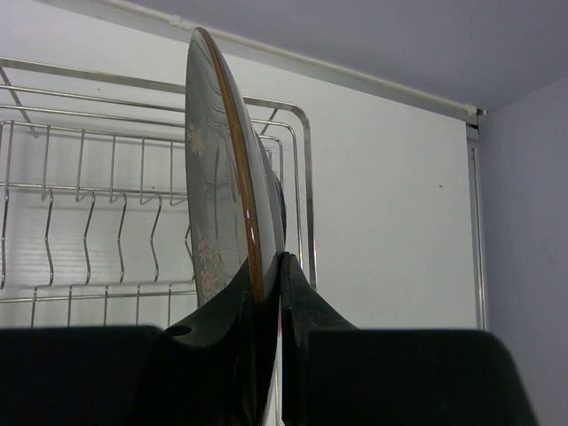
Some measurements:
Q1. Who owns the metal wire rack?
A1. The photo can't tell me who owns it.

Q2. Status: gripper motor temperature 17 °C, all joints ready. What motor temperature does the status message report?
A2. The status message reports a gripper motor temperature of 17 °C.

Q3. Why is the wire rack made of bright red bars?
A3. The bars aren't bright red; they are a silvery grey metal.

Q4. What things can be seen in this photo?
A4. A wire rack, a round thin object seen edge-on, black gripper parts, pale walls

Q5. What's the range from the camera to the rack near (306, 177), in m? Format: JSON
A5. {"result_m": 0.374}

